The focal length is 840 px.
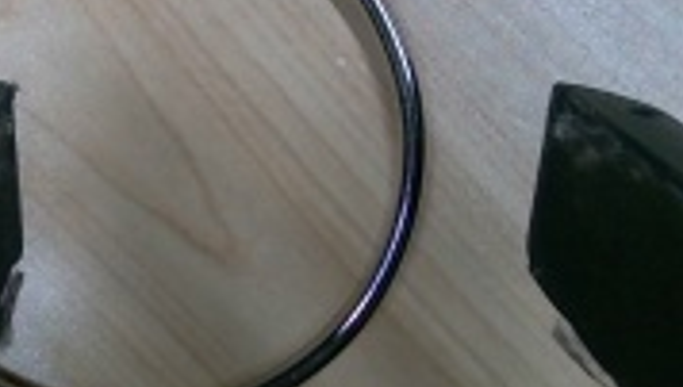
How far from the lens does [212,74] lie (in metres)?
0.120

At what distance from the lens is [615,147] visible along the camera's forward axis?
0.287ft

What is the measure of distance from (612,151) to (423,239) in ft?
0.149

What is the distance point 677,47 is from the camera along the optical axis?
13.1cm

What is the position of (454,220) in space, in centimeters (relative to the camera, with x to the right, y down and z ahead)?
(1.6, 0.4, 12.9)

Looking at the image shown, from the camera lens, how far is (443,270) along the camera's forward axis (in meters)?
0.130

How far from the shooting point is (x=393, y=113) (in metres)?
0.126

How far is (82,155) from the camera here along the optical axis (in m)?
0.119

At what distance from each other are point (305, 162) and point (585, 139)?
45mm

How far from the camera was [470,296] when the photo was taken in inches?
5.18

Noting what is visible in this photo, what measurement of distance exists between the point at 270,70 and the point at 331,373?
1.83 inches

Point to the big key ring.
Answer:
(358, 36)

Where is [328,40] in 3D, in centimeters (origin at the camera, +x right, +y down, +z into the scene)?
(-0.2, -2.3, 12.3)

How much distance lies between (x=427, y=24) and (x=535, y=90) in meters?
0.019

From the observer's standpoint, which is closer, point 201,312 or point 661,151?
point 661,151

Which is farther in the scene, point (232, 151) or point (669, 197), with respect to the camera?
point (232, 151)

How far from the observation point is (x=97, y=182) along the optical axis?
0.120 meters
